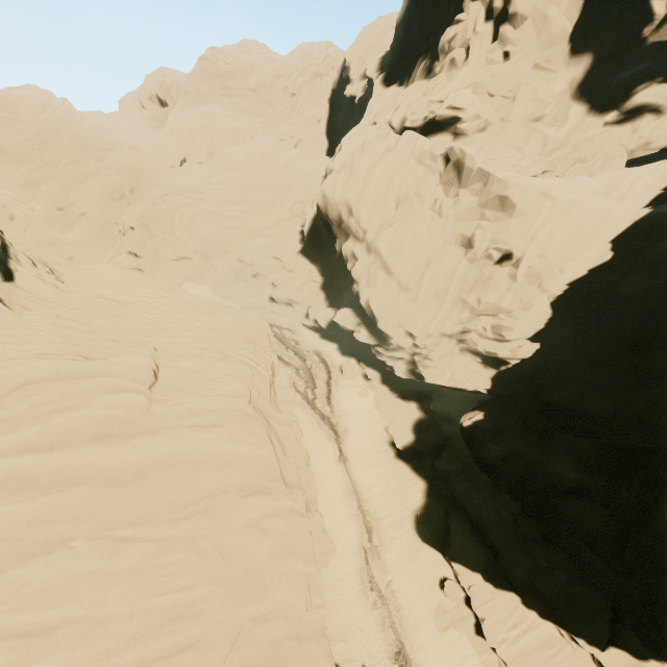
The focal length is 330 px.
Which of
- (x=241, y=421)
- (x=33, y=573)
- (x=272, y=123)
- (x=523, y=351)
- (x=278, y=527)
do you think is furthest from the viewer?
(x=272, y=123)

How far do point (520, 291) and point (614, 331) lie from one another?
4.55m

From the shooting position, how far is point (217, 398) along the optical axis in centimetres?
1327

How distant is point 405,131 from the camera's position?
68.1 feet

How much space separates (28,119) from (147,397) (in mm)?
48274

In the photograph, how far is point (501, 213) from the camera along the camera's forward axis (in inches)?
731

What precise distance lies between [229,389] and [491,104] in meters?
22.8

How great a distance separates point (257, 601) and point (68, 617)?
16.0 ft

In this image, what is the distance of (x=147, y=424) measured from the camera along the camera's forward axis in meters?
11.3

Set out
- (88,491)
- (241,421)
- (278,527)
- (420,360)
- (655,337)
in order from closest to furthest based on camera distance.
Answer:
(88,491)
(278,527)
(241,421)
(655,337)
(420,360)

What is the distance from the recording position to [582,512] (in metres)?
14.9

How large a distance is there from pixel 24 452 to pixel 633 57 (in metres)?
36.0

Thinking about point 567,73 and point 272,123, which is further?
point 272,123

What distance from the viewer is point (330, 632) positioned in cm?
1705

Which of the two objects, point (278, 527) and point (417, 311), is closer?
point (278, 527)

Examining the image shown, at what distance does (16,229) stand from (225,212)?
73.3ft

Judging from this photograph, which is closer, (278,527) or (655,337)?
(278,527)

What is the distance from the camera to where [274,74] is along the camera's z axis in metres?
47.0

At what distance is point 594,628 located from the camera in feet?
53.2

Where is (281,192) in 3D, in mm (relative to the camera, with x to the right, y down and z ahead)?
(-5690, -15575, 36781)

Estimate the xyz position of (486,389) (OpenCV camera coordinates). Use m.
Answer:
(9.45, 3.45, 20.64)

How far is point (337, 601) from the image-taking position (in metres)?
18.2

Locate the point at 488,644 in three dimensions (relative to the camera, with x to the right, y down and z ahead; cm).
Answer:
(776, 1560, 1672)
